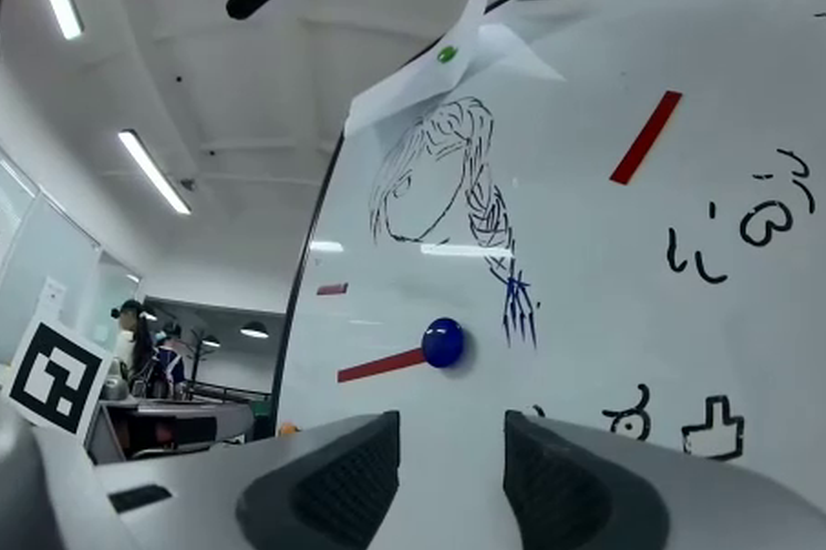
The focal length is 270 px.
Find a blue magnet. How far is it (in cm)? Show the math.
Position in the image: (442, 346)
Endpoints: (443, 319), (443, 366)
Size in the image = 366 - 319 = 47 px
Physical size: about 2.7 cm
Distance = focal length * physical size / size in the image = 270 * 2.7 / 47 = 15.5 cm
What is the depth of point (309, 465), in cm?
6.1
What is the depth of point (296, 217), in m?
3.347
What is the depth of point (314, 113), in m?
2.314
